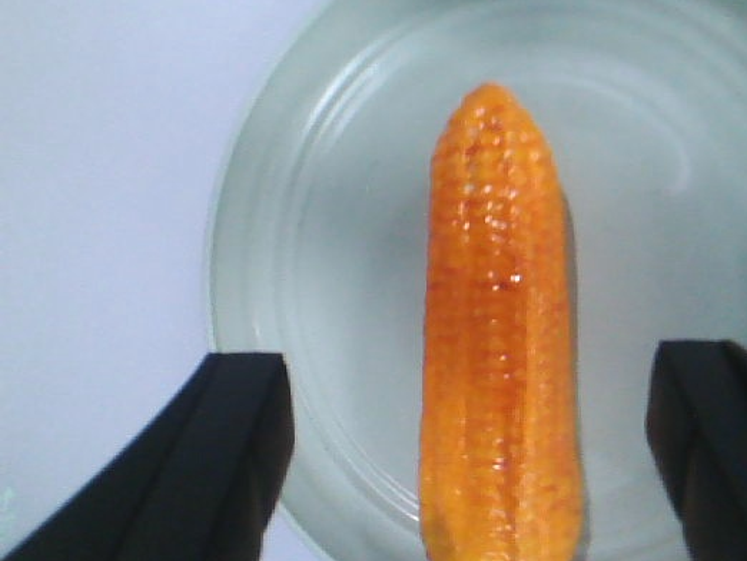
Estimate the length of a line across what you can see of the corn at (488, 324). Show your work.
True span ≈ 4.0 cm
Endpoints: (425, 324), (574, 324)
Span in pixels = 574 − 425 = 149 px
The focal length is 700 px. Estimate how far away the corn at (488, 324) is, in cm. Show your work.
Depth = focal length × true span / span in pixels = 700 × 4.0 / 149 = 18.8 cm
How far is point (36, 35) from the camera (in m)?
0.313
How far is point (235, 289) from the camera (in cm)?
23.4
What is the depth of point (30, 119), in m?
0.308
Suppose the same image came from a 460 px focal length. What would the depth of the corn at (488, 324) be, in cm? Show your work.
Depth = focal length × true span / span in pixels = 460 × 4.0 / 149 = 12.3 cm
